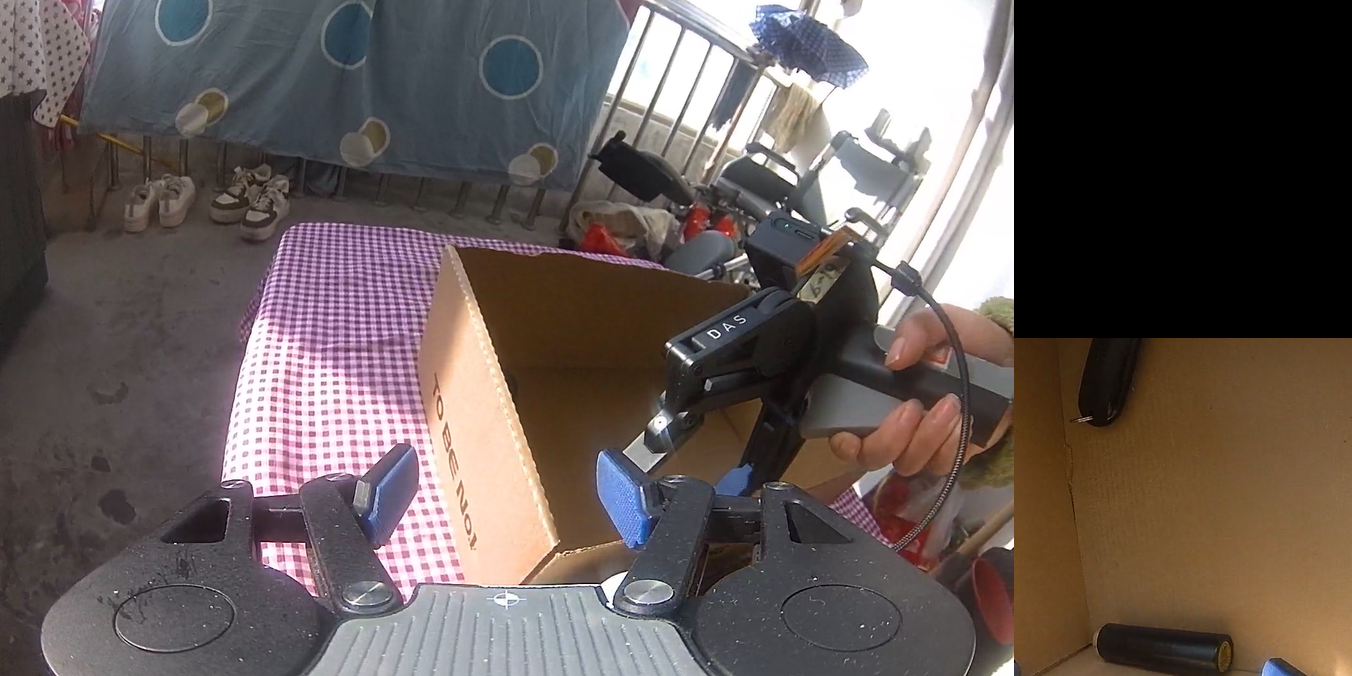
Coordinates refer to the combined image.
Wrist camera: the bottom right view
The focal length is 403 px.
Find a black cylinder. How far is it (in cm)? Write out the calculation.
Position in the image: (1165, 652)
Edges: (1161, 673), (1165, 629)
Size in the image = sqrt((1165 - 1161)^2 + (673 - 629)^2) = 44 px
Real size: about 2.1 cm
Depth = focal length * real size / size in the image = 403 * 2.1 / 44 = 19.2 cm
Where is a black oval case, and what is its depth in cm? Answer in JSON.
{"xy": [1111, 368], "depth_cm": 17.8}
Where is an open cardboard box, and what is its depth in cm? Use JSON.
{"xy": [1334, 460], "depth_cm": 14.4}
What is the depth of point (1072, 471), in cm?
21.6
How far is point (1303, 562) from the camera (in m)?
0.16
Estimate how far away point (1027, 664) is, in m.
0.20
